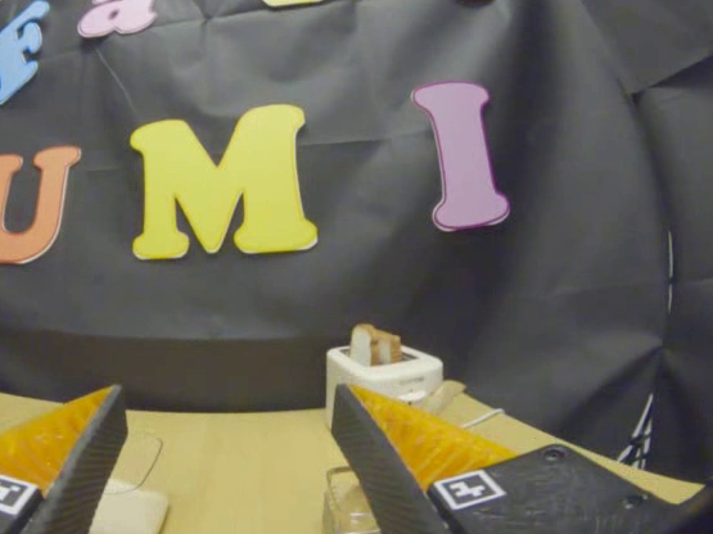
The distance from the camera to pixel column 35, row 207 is 0.715 m.
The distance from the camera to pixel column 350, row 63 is 0.776 m.
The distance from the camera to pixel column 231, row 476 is 0.494 m.
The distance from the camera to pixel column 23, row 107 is 0.752 m.
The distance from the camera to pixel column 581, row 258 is 0.761 m.
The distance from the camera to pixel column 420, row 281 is 0.759 m.
